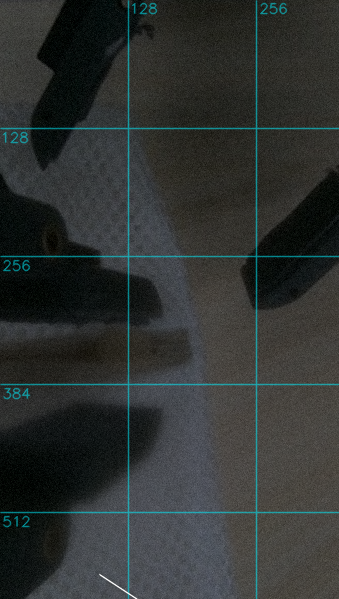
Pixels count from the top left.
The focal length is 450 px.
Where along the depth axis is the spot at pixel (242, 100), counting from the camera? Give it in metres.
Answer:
0.170 m
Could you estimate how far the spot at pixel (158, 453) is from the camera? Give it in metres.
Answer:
0.131 m
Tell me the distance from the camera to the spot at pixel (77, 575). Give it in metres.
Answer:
0.111 m
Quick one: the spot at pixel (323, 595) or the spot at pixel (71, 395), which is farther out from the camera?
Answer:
the spot at pixel (323, 595)
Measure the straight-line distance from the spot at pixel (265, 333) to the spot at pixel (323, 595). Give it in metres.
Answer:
0.093 m
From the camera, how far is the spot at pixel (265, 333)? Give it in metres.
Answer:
0.158 m
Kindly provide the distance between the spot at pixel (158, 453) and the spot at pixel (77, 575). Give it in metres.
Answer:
0.038 m
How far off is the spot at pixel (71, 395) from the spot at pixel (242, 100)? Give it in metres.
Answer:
0.127 m
